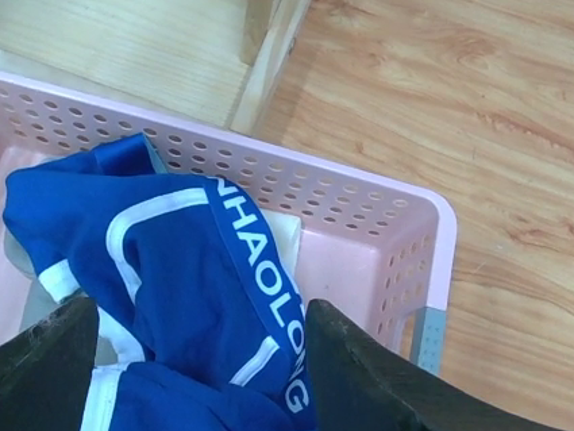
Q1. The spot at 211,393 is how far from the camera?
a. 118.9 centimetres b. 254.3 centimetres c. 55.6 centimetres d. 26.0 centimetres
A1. d

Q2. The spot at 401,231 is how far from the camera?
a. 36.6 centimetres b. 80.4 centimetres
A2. a

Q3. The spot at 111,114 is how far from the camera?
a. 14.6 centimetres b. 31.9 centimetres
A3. b

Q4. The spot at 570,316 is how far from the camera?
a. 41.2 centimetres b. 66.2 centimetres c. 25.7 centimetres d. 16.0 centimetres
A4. a

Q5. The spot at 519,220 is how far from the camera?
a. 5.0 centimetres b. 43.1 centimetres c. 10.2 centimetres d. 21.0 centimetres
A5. b

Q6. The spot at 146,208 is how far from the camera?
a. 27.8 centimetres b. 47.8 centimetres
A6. a

